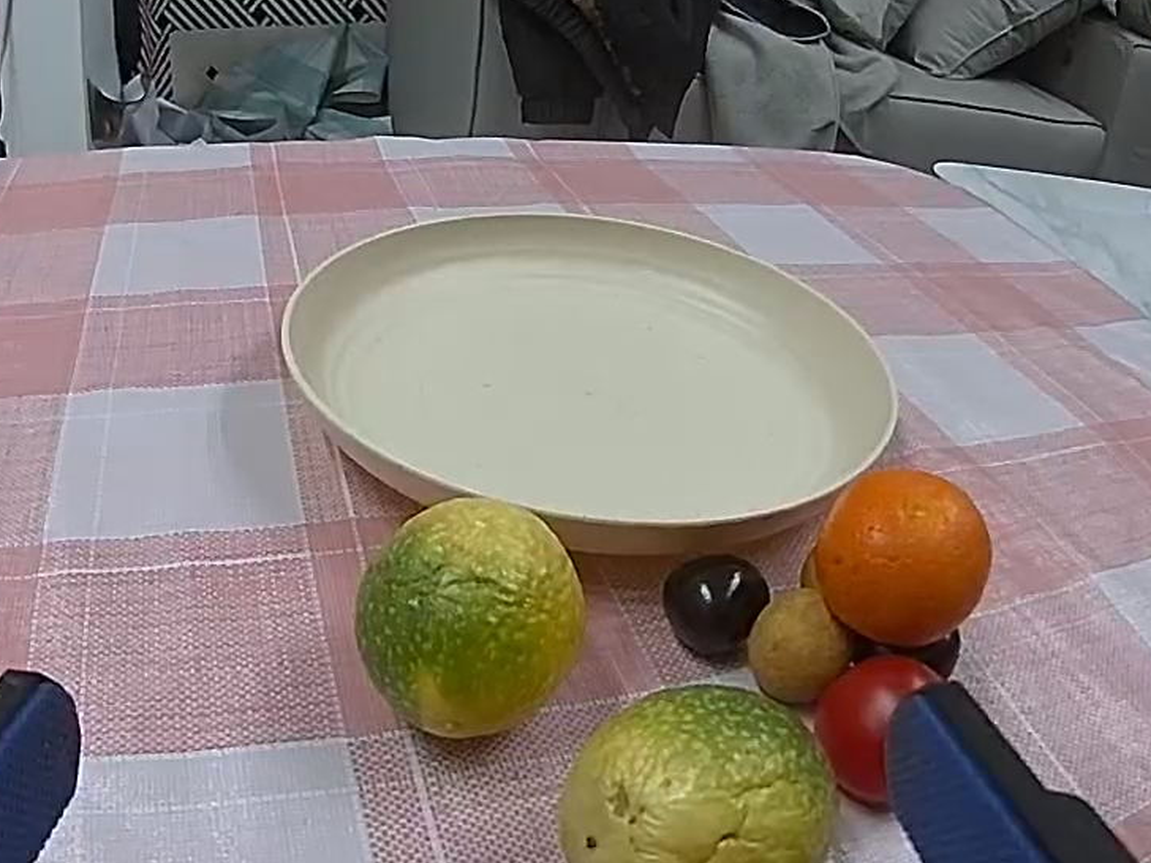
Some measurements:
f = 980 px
Work out which of the green fruit at (468,610) and the cream plate at (652,389) is closer to the camera.
1: the green fruit
2: the cream plate

1: the green fruit

Quick check: the green fruit at (468,610) wider than 59 mm?
1: No
2: Yes

1: No

I'd like to know the distance between the green fruit at (468,610) and the cream plate at (652,389).
1: 361 mm
2: 166 mm

2: 166 mm

